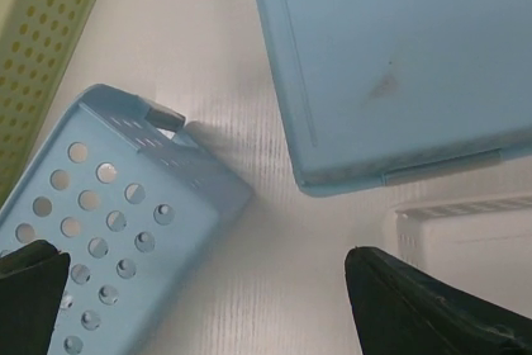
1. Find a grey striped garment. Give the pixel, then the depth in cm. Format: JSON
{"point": null, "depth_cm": null}
2. Is the pale blue container at (431, 29) to the gripper's left or to its right? Format: JSON
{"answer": "right"}
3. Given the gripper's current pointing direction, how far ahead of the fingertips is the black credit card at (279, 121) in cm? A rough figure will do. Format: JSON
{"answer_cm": null}
